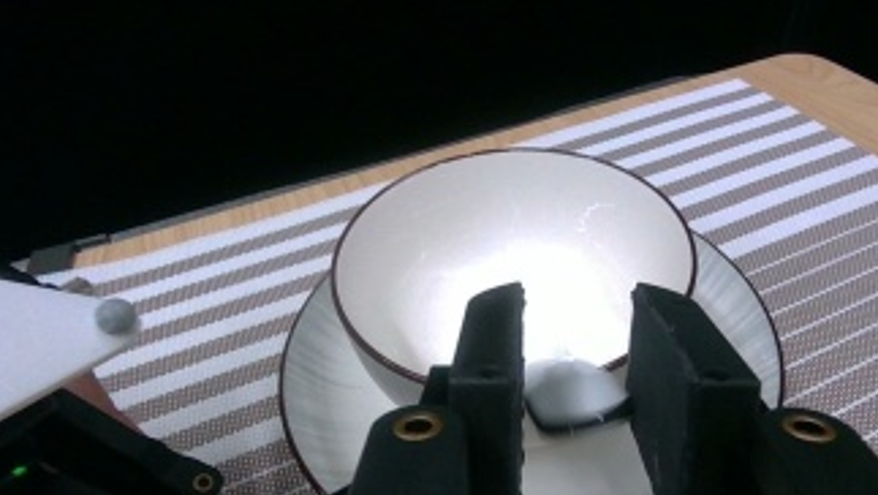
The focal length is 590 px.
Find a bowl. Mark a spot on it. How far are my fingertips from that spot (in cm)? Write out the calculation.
Where the fingertips would meet: pixel (565, 343), depth ≈ 11.2 cm
Bowl: pixel (542, 218), depth ≈ 23.2 cm
Forward = object depth - fingertip depth = 23.2 - 11.2 = 12.0 cm
Right of the fingertips ≈ 0.1 cm
Down from the fingertips ≈ -4.2 cm
Distance = √(forward² + right² + down²) = √(12.0² + 0.1² + (-4.2)²) = 12.7 cm
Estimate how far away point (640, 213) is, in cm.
20.7
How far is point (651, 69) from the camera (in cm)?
142.8
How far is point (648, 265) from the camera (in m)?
0.200
